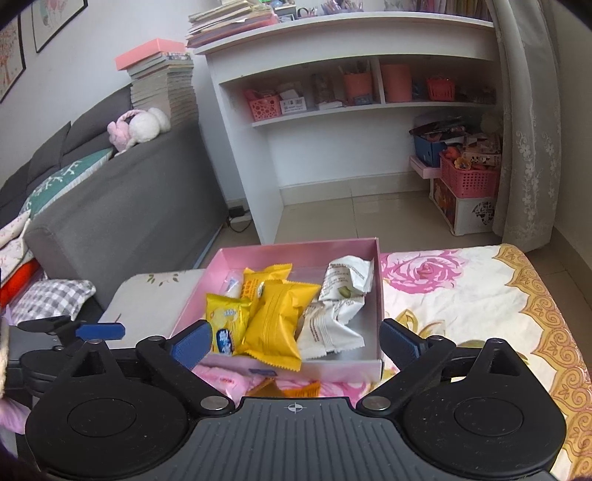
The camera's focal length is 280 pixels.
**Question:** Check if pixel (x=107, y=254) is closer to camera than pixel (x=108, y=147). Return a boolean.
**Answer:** true

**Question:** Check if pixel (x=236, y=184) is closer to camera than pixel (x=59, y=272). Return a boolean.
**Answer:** false

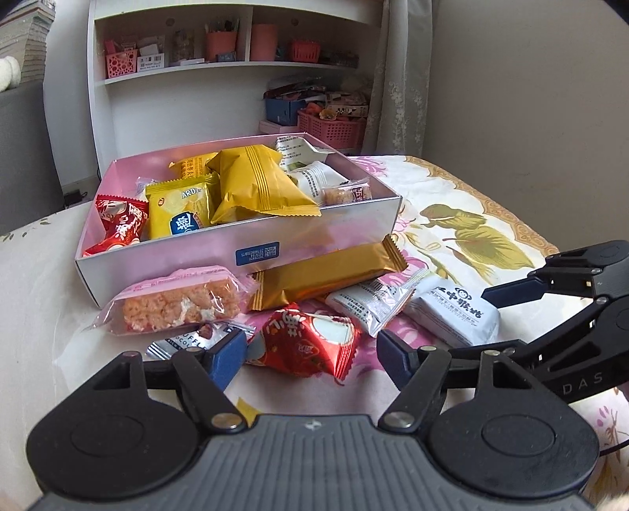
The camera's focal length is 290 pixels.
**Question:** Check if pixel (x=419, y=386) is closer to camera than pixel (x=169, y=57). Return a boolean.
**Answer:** true

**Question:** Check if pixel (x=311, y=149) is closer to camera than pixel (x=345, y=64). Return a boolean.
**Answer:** true

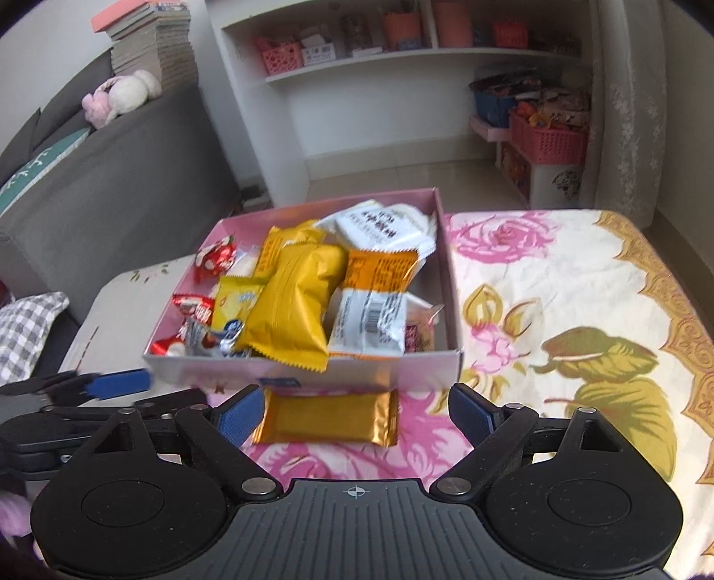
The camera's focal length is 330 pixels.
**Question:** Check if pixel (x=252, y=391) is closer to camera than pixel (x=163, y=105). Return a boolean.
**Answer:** true

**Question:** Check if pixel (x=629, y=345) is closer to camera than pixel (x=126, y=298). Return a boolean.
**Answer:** true

